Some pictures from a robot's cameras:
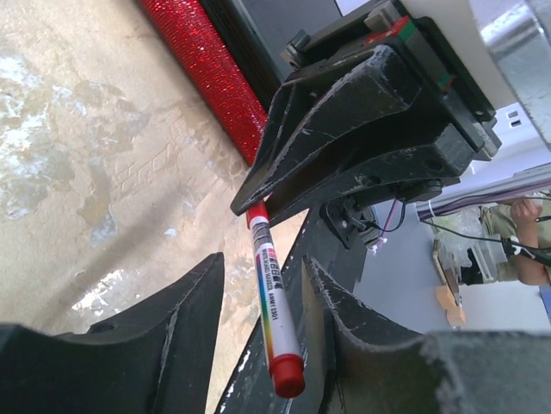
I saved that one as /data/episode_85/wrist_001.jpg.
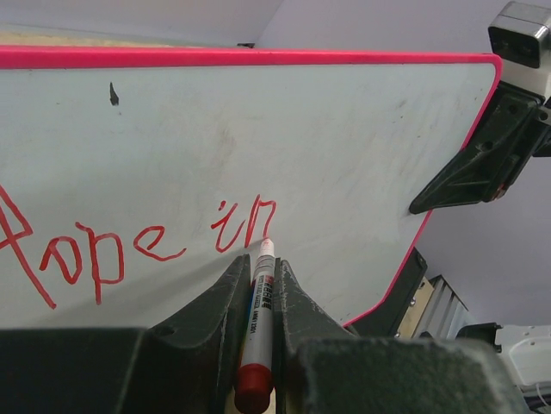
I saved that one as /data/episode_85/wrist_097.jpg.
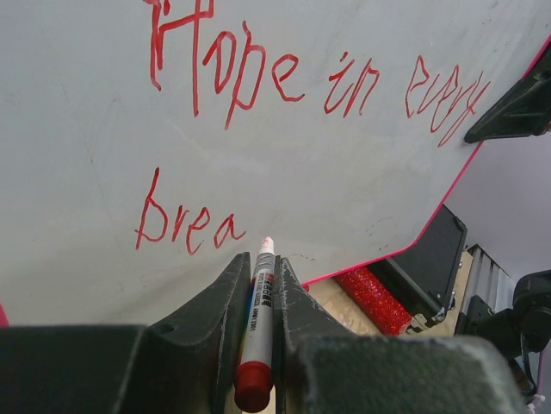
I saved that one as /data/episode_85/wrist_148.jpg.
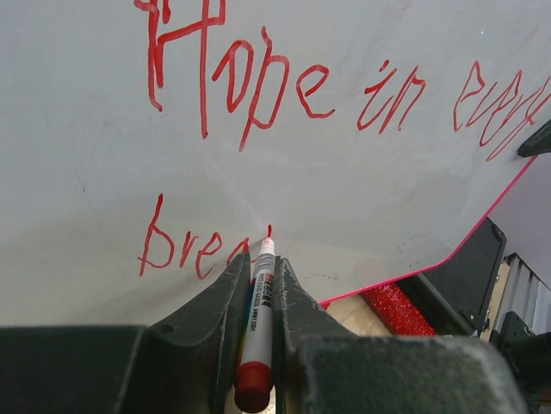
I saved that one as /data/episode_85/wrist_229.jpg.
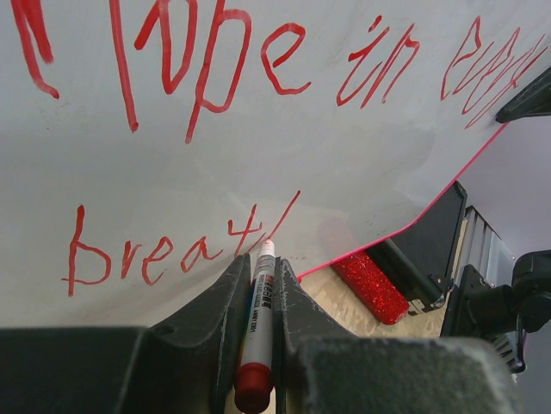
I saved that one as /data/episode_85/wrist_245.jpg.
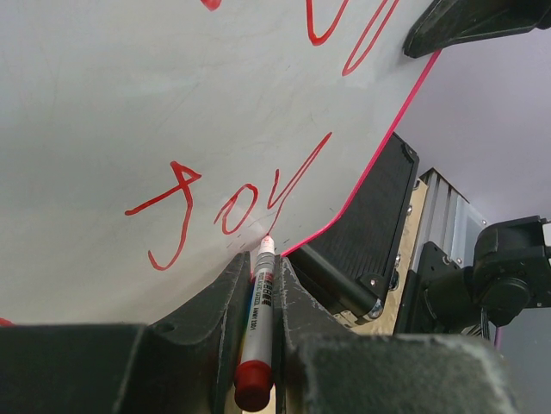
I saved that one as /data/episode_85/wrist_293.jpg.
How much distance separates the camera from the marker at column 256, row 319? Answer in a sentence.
From the look of it, the marker at column 256, row 319 is 10.2 centimetres from the camera.

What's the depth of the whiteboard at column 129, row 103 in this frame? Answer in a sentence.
Relative to the camera, the whiteboard at column 129, row 103 sits at a depth of 8.5 centimetres.

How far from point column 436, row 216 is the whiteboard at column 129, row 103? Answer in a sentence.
Between the whiteboard at column 129, row 103 and point column 436, row 216, the distance is 56.4 centimetres.

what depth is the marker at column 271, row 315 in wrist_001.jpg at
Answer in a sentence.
Relative to the camera, the marker at column 271, row 315 in wrist_001.jpg sits at a depth of 11.0 centimetres.

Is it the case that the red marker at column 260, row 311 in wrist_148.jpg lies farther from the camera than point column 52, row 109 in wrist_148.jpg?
No

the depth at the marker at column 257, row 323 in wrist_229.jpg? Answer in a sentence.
The marker at column 257, row 323 in wrist_229.jpg has a depth from the camera of 9.9 centimetres.

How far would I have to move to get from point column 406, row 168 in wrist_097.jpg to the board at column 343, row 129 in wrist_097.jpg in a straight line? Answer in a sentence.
The real-world distance between point column 406, row 168 in wrist_097.jpg and the board at column 343, row 129 in wrist_097.jpg is approximately 9.0 centimetres.

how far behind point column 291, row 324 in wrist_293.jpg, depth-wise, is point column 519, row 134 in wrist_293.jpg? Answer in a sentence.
Measured from the camera, point column 519, row 134 in wrist_293.jpg sits behind point column 291, row 324 in wrist_293.jpg by 45.4 centimetres.

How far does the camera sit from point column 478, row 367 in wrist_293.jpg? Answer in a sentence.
Seen from the camera, point column 478, row 367 in wrist_293.jpg lies at a depth of 3.7 centimetres.

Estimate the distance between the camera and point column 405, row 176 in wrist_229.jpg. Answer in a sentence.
Seen from the camera, point column 405, row 176 in wrist_229.jpg lies at a depth of 23.5 centimetres.

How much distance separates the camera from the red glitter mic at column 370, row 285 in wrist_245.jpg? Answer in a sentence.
The camera depth at the red glitter mic at column 370, row 285 in wrist_245.jpg is 37.9 centimetres.

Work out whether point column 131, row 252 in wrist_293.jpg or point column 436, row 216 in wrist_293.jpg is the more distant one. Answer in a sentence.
Comparing point column 436, row 216 in wrist_293.jpg and point column 131, row 252 in wrist_293.jpg, the more distant object is point column 436, row 216 in wrist_293.jpg.

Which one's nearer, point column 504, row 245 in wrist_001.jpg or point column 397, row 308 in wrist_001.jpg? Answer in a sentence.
From the camera's viewpoint, the closer of point column 504, row 245 in wrist_001.jpg and point column 397, row 308 in wrist_001.jpg is point column 397, row 308 in wrist_001.jpg.

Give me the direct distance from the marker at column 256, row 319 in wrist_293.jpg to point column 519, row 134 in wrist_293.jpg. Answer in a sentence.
The actual distance between the marker at column 256, row 319 in wrist_293.jpg and point column 519, row 134 in wrist_293.jpg is close to 60.8 centimetres.

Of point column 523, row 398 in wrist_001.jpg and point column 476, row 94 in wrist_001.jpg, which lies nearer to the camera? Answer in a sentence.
Between point column 523, row 398 in wrist_001.jpg and point column 476, row 94 in wrist_001.jpg, the one more in the foreground is point column 523, row 398 in wrist_001.jpg.

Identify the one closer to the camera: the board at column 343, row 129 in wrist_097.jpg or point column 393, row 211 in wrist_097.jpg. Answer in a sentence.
Between the board at column 343, row 129 in wrist_097.jpg and point column 393, row 211 in wrist_097.jpg, the one that comes first in depth is the board at column 343, row 129 in wrist_097.jpg.

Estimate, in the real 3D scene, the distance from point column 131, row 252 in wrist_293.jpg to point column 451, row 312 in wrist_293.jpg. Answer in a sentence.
Point column 131, row 252 in wrist_293.jpg and point column 451, row 312 in wrist_293.jpg sit about 37.6 centimetres from each other.

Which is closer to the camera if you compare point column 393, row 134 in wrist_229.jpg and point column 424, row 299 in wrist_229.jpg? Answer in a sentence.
When point column 393, row 134 in wrist_229.jpg and point column 424, row 299 in wrist_229.jpg are compared by distance to the camera, the closer is point column 393, row 134 in wrist_229.jpg.

